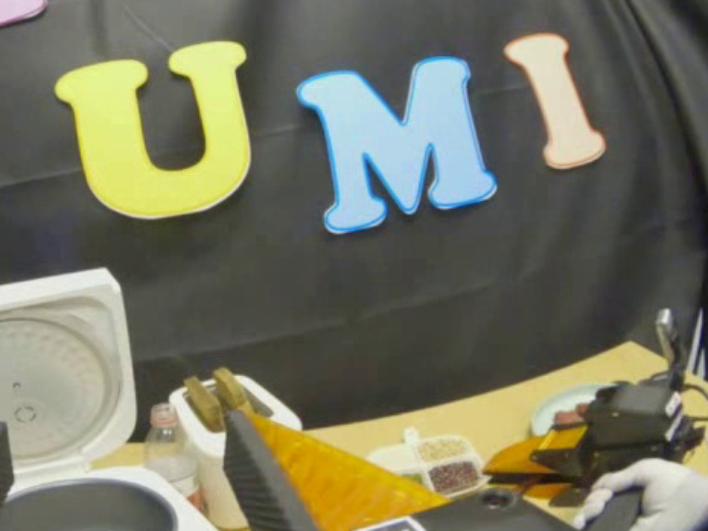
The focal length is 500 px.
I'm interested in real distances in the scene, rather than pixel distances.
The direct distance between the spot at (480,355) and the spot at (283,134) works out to 66.0 centimeters.
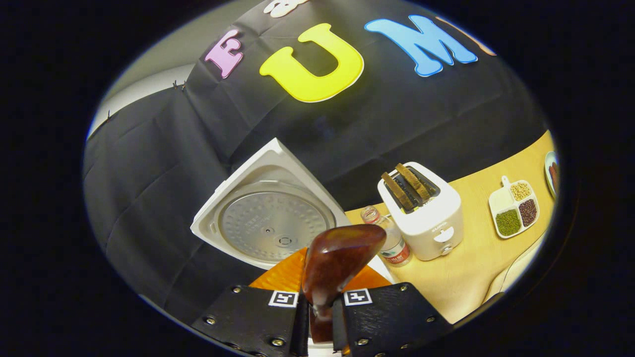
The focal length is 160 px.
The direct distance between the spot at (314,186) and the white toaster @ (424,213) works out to 18.9 centimeters.
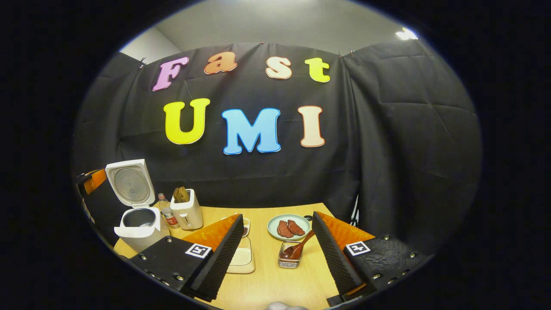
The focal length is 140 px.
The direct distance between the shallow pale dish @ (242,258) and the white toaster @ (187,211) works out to 32.5 centimeters.
